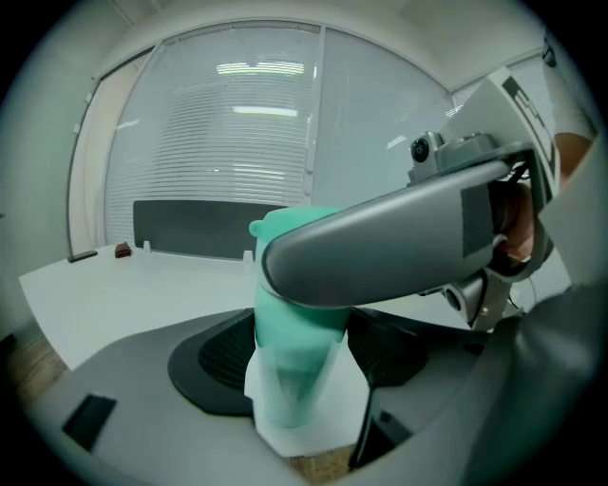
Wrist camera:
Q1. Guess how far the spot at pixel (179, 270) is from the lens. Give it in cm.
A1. ~43.4 cm.

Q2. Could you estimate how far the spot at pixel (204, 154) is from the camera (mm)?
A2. ~520 mm.

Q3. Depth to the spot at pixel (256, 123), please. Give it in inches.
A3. ~21.0 in.

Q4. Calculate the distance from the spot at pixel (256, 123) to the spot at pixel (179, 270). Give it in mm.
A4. ~701 mm.

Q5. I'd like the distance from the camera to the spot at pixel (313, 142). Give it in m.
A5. ~0.586 m.

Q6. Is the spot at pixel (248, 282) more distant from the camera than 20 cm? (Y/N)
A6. Y.

